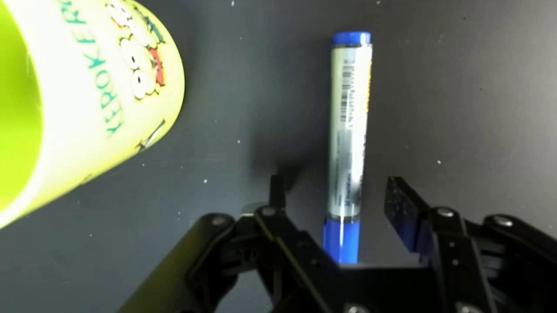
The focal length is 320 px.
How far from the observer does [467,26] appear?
0.154m

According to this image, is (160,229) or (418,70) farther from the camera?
(160,229)

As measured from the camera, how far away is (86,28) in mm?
92

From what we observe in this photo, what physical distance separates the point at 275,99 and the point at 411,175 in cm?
8.5

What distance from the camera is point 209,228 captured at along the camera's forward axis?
11.1 centimetres

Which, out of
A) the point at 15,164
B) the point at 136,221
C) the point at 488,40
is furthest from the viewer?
the point at 136,221

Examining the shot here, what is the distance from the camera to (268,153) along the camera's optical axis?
17.5cm

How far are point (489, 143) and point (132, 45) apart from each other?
0.175m

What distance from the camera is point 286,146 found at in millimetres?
174

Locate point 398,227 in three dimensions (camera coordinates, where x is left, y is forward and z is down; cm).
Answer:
(-5.5, 15.0, 3.2)

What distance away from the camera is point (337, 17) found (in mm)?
156

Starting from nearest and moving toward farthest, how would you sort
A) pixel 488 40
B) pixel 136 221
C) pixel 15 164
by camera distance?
pixel 15 164
pixel 488 40
pixel 136 221

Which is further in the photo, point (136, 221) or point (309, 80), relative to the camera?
point (136, 221)

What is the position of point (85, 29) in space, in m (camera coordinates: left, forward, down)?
(0.056, 0.091, -0.037)

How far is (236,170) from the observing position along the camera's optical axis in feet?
0.587

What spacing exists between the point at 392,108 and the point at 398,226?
6.0cm

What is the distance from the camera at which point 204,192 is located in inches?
7.23

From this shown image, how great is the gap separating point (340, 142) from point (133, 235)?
0.443 feet

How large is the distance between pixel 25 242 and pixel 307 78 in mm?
199

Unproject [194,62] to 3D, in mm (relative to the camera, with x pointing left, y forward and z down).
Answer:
(44, 165, -49)

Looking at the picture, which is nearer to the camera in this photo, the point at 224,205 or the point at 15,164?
the point at 15,164

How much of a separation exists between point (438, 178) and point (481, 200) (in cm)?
2.8

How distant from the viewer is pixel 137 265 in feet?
0.653
